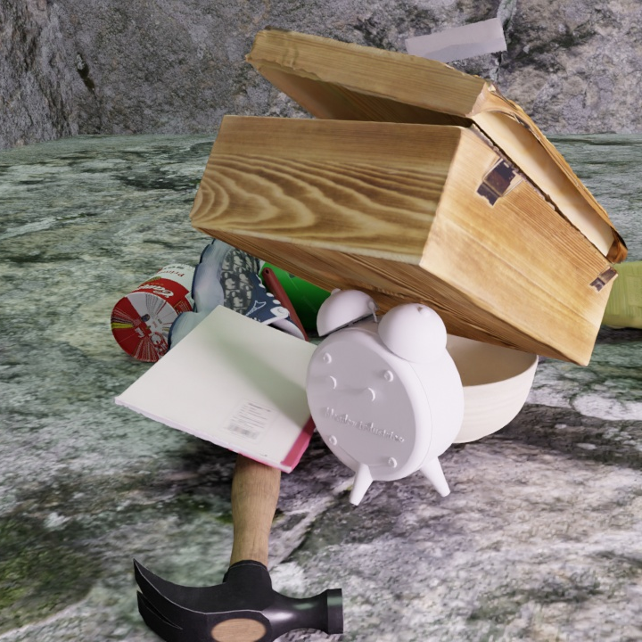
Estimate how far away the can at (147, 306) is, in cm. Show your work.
Edge pixels: (190, 265), (134, 358)
Actual size ~ 13.1 cm
Size in pixels = sqrt((190 - 134)**2 + (358 - 265)**2) = 109 px
Focal length ~ 820 px
Distance from the camera = focal length * actual size / size in pixels = 820 * 13.1 / 109 = 98.6 cm
